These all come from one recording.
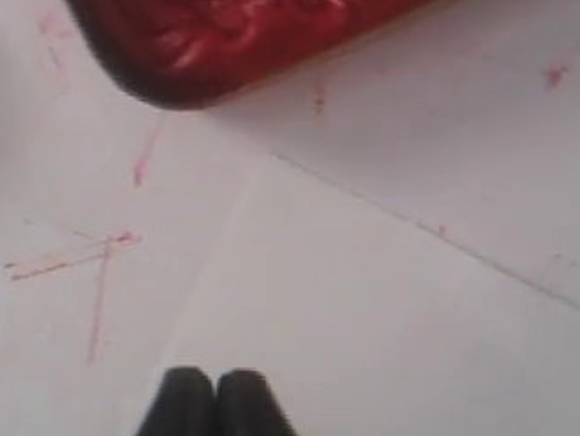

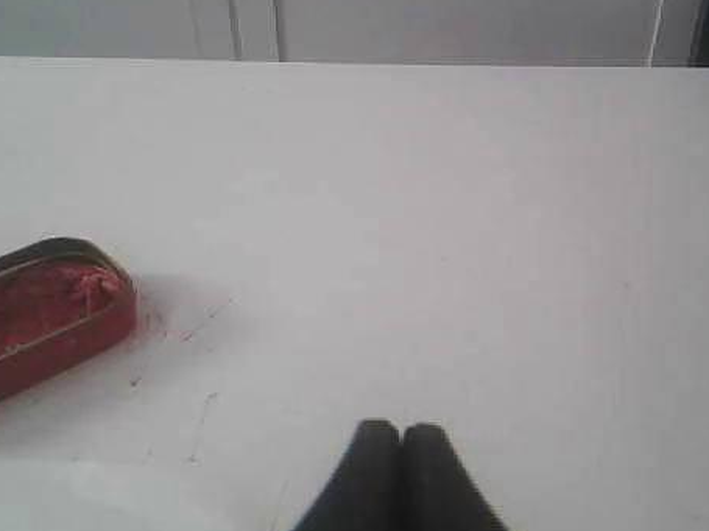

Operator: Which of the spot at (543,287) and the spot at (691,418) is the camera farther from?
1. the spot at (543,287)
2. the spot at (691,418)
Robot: 1.
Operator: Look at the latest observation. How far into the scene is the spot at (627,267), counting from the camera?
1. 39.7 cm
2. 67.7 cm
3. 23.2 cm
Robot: 1.
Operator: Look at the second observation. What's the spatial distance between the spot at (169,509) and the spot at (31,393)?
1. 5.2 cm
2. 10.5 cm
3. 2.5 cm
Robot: 2.
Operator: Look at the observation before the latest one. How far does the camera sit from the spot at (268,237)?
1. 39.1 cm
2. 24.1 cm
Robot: 2.
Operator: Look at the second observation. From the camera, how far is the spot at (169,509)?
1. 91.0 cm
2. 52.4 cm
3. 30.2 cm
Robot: 3.
